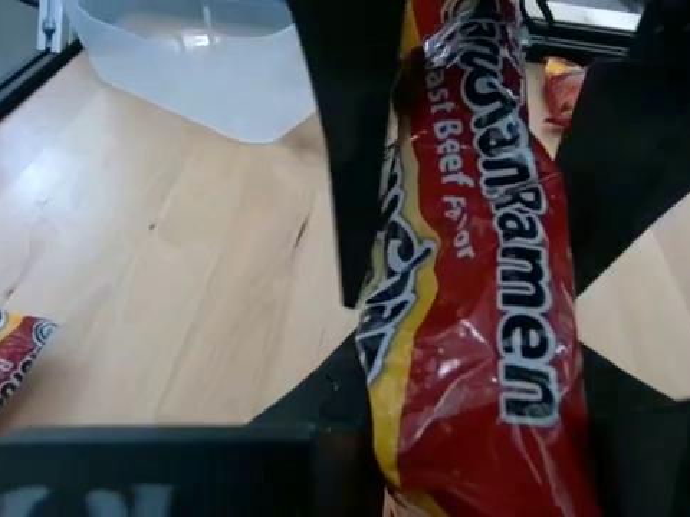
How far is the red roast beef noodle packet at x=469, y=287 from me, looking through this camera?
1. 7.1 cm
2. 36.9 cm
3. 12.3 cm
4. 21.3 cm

1

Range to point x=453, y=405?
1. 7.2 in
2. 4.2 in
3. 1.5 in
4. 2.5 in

4

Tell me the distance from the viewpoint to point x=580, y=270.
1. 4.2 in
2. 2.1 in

1

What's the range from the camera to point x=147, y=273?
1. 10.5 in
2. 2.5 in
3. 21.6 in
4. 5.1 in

1

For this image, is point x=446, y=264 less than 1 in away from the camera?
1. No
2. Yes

1

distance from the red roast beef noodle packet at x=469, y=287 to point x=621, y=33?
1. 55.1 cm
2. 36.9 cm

1

